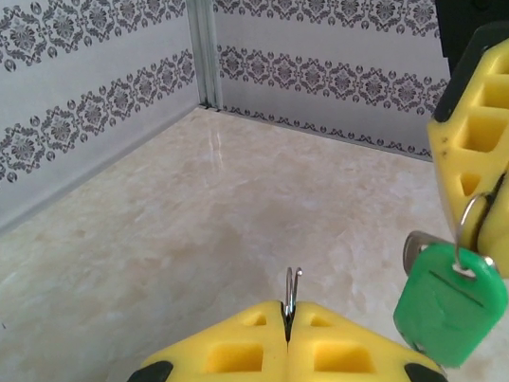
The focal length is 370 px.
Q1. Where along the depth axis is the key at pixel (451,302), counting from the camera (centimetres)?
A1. 9.1 cm.

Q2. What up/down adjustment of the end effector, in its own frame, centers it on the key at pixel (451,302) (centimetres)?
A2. Up 0.6 cm.

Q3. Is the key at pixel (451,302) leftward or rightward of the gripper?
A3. Right.

